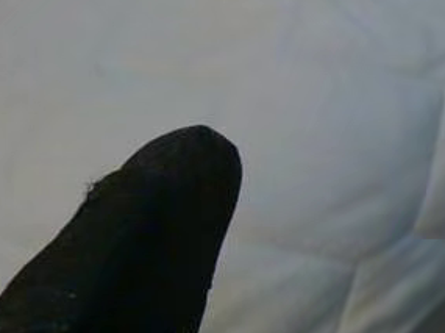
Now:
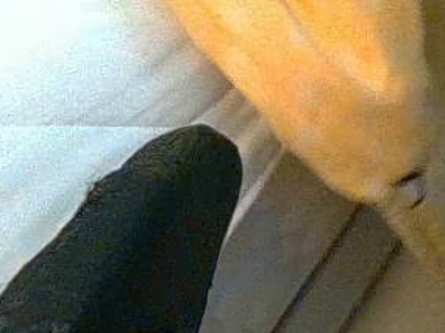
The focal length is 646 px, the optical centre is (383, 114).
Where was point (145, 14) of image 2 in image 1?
[345, 166]
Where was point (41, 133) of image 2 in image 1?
[236, 253]
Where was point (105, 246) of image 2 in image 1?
on the gripper
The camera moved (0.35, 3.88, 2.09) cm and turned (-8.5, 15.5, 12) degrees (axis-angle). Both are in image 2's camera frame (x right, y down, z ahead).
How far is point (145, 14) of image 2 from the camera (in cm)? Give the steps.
Same point in image 1: (345, 166)
Lens distortion: small
Without the rotation = (345, 166) rotated by (8.5, -15.5, -12) degrees = (166, 96)
Disparity in y = 96 - 14 = 82 px
Pixels from centre = 96 - 114 = -18 px
Depth = (focal length * move down - pixels from centre * move ahead) / disparity = (646 * 3.88 - (-18) * 2.09) / 82 = (2506.48 - (-37.62)) / 82 = 2544.1 / 82 = 31.0 cm
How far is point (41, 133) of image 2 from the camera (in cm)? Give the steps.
Same point in image 1: (236, 253)
Lens distortion: small
Without the rotation = (236, 253) rotated by (8.5, -15.5, -12) degrees = (69, 212)
Disparity in y = 212 - 133 = 79 px
Pixels from centre = 212 - 114 = 98 px
Depth = (focal length * move down - pixels from centre * move ahead) / disparity = (646 * 3.88 - 98 * 2.09) / 79 = (2506.48 - 204.82) / 79 = 2301.66 / 79 = 29.1 cm
